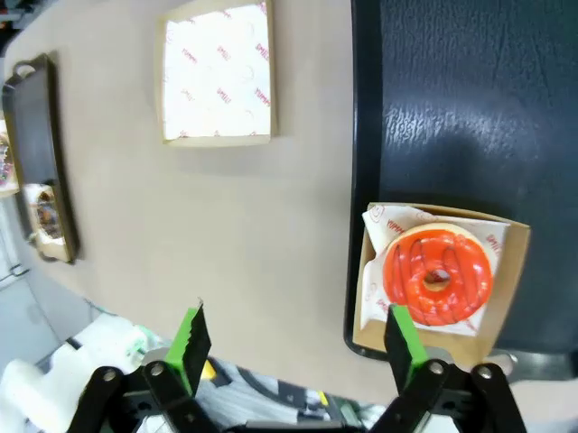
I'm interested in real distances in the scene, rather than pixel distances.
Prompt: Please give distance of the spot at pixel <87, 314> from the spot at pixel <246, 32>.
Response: 300.7 centimeters

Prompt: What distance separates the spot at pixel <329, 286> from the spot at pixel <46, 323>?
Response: 454.8 centimeters

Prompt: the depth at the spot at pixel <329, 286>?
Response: 33.6 centimeters

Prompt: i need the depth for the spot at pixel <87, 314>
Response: 248.1 centimeters

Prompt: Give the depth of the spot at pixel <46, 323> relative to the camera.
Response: 330.4 centimeters

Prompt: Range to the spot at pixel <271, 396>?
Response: 65.9 centimeters

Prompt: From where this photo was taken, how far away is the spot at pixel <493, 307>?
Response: 23.6 centimeters

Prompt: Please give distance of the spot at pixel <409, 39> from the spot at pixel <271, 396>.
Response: 70.2 centimeters

